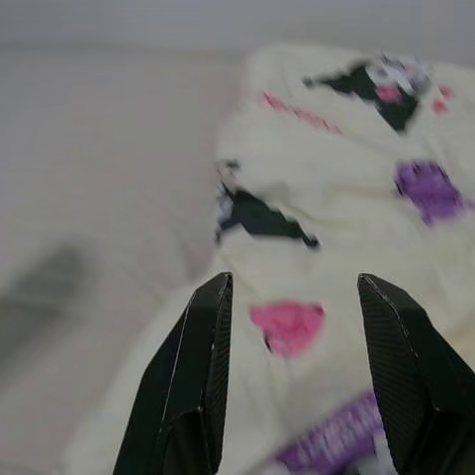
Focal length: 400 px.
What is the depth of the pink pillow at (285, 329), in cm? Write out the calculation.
Physical size ≈ 5.4 cm
Edges: (260, 329), (320, 329)
Apparent size = 320 - 260 = 60 px
Distance = focal length * physical size / apparent size = 400 * 5.4 / 60 = 36.0 cm
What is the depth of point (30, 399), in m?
0.397
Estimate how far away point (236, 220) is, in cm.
50.5
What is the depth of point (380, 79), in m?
0.700
